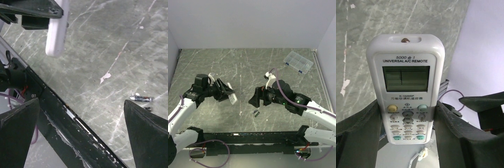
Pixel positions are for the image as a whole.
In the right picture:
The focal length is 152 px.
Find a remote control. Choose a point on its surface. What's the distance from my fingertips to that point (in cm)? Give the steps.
Where the fingertips would meet: at (409, 102), depth ≈ 14.9 cm
Remote control: at (405, 70), depth ≈ 9.9 cm
Forward = object depth − fingertip depth = 9.9 − 14.9 = -5.0 cm
Right of the fingertips ≈ 0.0 cm
Down from the fingertips ≈ -2.7 cm
Distance = √(forward² + right² + down²) = √((-5.0)² + 0.0² + (-2.7)²) = 5.7 cm
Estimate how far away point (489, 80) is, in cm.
73.7
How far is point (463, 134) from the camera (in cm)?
6.8
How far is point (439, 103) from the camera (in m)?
0.130
